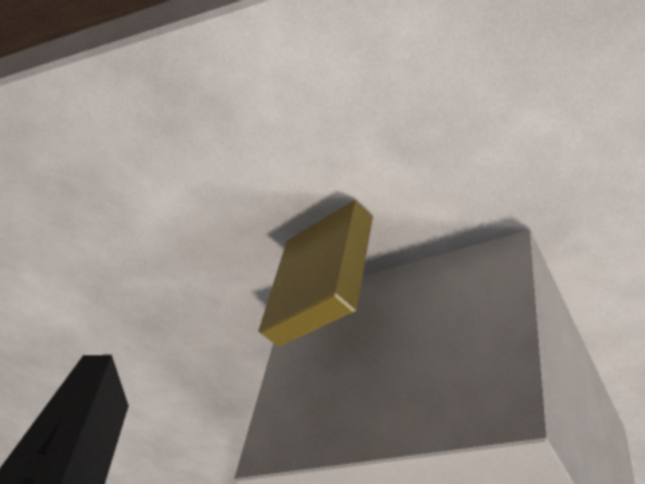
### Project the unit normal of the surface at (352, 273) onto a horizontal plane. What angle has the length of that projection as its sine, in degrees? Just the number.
90

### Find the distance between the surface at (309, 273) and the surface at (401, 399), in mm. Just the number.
57

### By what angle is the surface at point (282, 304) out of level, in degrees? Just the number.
90

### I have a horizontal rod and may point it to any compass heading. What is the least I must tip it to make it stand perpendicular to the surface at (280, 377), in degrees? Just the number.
0

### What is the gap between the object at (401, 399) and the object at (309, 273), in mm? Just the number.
20

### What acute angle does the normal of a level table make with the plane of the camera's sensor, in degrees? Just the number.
45

